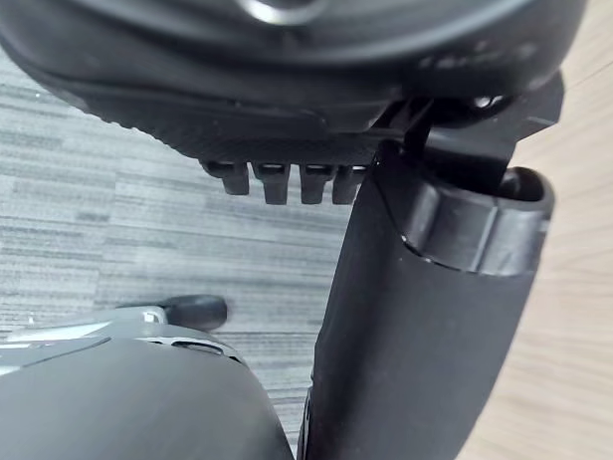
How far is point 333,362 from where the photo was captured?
0.196ft

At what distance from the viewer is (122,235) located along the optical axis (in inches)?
22.12

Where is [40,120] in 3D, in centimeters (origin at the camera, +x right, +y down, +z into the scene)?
(-48.9, -19.9, 57.1)

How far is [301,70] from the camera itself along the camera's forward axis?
4.5 centimetres

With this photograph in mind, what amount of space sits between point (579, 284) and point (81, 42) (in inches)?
17.79

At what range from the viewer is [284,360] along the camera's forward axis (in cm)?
58.5

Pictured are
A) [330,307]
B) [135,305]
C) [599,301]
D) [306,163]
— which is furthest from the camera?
[135,305]

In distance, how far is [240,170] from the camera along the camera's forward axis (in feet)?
0.375

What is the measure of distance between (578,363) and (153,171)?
2.364 ft

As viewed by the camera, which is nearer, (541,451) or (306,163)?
(306,163)

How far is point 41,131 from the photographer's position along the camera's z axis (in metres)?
0.567

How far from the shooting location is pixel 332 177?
118 mm

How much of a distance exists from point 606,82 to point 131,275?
0.736 metres

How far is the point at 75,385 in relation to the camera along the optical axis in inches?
2.83

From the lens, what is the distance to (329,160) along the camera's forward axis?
90mm

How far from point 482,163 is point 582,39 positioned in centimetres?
39.6

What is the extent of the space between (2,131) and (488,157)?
30.62 inches

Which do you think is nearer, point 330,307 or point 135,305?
point 330,307

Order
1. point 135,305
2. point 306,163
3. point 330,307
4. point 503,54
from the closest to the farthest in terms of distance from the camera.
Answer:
point 503,54 → point 330,307 → point 306,163 → point 135,305

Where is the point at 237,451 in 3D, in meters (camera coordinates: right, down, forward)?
(-0.016, 0.050, 0.065)

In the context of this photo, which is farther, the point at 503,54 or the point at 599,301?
the point at 599,301

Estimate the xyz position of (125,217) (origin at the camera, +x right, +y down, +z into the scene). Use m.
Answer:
(-0.337, -0.022, 0.570)

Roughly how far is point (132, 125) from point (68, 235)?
607 millimetres
